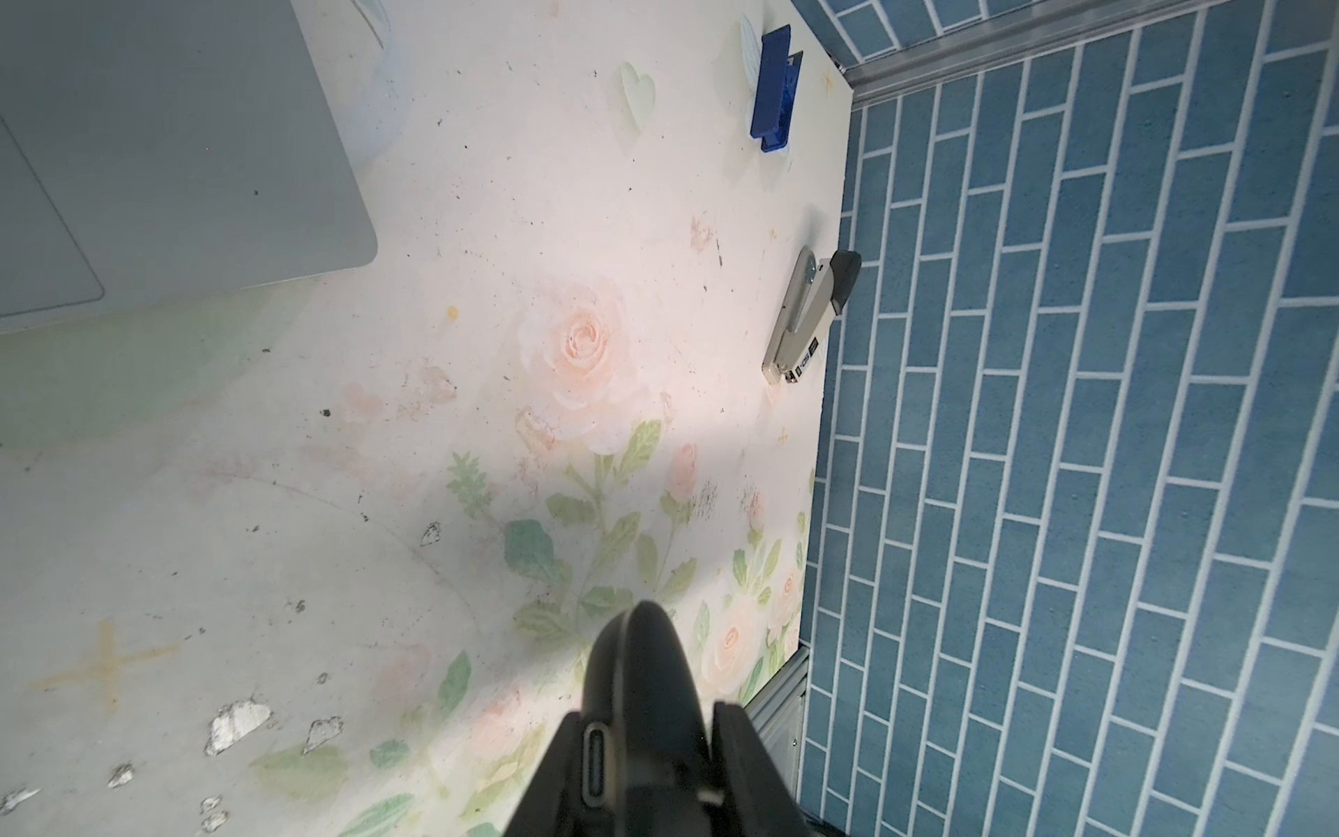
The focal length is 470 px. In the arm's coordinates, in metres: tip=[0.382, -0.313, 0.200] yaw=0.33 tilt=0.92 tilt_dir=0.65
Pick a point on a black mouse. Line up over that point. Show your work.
Black mouse: pixel (637, 653)
Spot straight below the gripper: (333, 515)
Offset right in the picture ~ -0.006 m (measured parallel to the ground, though from here the point appears right of the landing spot)
Offset up in the picture ~ 0.016 m (measured parallel to the ground, though from here the point appears below the landing spot)
Picture right, in the arm's axes = (cos(yaw), sin(yaw)) = (cos(0.33), sin(0.33)) = (0.946, 0.324)
Picture up, in the arm's axes = (-sin(yaw), cos(yaw)) = (-0.324, 0.946)
Move = offset right * picture right + offset up * picture up = -0.006 * (0.946, 0.324) + 0.016 * (-0.324, 0.946) = (-0.011, 0.013) m
Target = tip + move = (0.382, -0.313) + (-0.011, 0.013) = (0.371, -0.300) m
Distance to move = sqrt((-0.011)**2 + 0.013**2) = 0.017 m
Lined up already (within 0.02 m)? 0.017 < 0.02, so yes
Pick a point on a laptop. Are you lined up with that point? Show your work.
Laptop: pixel (182, 145)
Spot straight below the gripper: (333, 515)
Offset right in the picture ~ -0.028 m
Offset up in the picture ~ 0.129 m
Picture right, in the arm's axes = (cos(yaw), sin(yaw)) = (cos(0.33), sin(0.33)) = (0.946, 0.324)
Picture up, in the arm's axes = (-sin(yaw), cos(yaw)) = (-0.324, 0.946)
Move = offset right * picture right + offset up * picture up = -0.028 * (0.946, 0.324) + 0.129 * (-0.324, 0.946) = (-0.068, 0.113) m
Target = tip + move = (0.382, -0.313) + (-0.068, 0.113) = (0.314, -0.200) m
Distance to move = sqrt((-0.068)**2 + 0.113**2) = 0.132 m
Lined up (within 0.02 m)? 0.132 >= 0.02, so no
